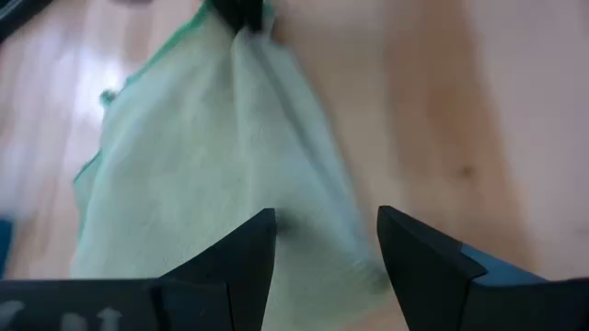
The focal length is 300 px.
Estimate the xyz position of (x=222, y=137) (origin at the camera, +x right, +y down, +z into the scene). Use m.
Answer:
(-0.043, -0.018, 0.170)

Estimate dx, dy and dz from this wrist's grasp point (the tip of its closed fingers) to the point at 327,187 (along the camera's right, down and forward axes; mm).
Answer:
(4, -11, 27)

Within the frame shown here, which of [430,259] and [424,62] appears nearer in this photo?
[430,259]

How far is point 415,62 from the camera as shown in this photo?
137 mm

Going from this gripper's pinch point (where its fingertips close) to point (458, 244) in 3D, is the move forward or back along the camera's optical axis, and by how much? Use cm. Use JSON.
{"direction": "back", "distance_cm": 3.6}

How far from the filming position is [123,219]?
18.6 cm

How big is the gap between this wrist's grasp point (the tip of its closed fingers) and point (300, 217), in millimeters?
28

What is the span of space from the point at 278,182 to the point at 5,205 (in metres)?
0.338

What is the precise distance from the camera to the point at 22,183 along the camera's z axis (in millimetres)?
301

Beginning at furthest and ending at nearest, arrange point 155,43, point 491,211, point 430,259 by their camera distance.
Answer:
point 155,43
point 491,211
point 430,259

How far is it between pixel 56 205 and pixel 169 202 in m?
0.158

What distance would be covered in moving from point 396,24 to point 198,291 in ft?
0.492

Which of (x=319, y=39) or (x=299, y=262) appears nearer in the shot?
(x=299, y=262)

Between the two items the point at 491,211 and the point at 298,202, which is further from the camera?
the point at 298,202

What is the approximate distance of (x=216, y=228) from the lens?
0.525 feet

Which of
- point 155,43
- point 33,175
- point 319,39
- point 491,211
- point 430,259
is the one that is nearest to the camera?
point 430,259

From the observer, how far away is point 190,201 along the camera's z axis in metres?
0.171

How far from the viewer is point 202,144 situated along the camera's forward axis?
17.6 centimetres

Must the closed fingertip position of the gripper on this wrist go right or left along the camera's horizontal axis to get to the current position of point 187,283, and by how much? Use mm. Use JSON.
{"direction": "left", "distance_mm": 26}

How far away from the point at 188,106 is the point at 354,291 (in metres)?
0.145

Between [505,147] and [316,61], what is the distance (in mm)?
100

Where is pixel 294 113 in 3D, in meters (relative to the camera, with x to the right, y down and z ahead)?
(-0.001, -0.028, 0.154)

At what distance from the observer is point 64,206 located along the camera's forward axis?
25.1 centimetres

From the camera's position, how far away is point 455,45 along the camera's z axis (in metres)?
0.130

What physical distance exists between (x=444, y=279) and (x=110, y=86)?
0.297 m

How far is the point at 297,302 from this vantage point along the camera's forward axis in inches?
5.16

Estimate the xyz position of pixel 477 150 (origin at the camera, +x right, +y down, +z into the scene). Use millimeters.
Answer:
(71, -7, 116)
